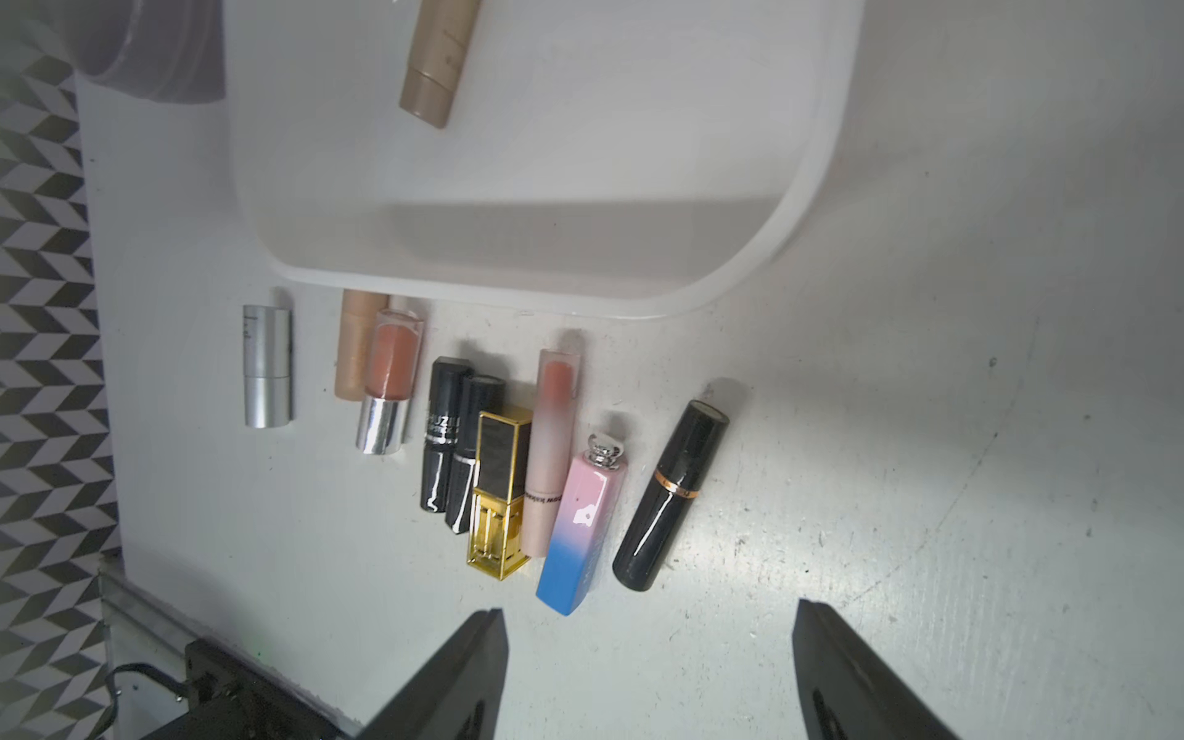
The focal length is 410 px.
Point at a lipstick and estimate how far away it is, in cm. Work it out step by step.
Position in the image: (680, 471)
Edge pixels: (628, 587), (710, 405)
Apparent size = sqrt((710 - 628)**2 + (587 - 405)**2) = 200 px
Physical size ~ 8.1 cm
Distance from the camera = focal length * physical size / apparent size = 410 * 8.1 / 200 = 16.6 cm
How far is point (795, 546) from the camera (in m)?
0.16
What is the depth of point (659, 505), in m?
0.17
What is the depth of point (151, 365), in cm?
35.8
